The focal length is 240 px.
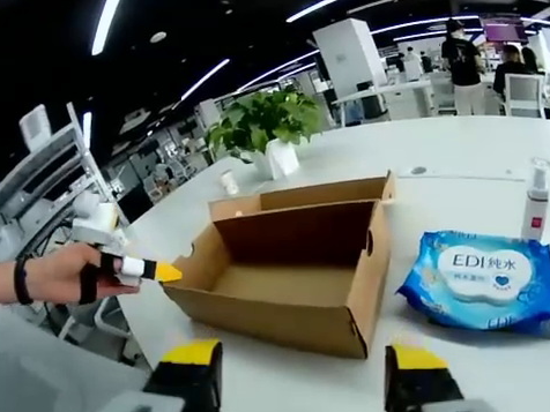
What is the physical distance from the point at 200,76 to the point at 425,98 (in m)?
4.725

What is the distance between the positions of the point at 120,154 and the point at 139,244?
571.4cm

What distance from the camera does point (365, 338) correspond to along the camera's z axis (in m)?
0.183

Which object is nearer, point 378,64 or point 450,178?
point 450,178

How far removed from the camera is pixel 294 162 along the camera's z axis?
81.3 centimetres

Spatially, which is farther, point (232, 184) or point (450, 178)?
point (232, 184)

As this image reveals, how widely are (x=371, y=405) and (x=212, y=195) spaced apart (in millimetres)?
943

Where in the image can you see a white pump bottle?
(536, 203)

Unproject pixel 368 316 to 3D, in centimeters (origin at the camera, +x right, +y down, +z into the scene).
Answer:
(8.2, 9.8, 18.9)

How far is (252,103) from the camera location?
2.166ft

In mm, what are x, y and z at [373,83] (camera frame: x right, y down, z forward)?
(2012, -2698, 4453)

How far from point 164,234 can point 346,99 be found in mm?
3374

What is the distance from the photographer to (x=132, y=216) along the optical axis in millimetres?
2249

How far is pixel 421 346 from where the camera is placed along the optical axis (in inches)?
6.66

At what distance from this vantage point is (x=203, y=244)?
15.75 inches

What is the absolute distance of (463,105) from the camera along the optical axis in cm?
186.8

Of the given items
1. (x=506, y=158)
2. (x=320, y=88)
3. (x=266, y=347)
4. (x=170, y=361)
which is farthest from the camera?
(x=320, y=88)

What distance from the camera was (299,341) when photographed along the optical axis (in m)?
0.219
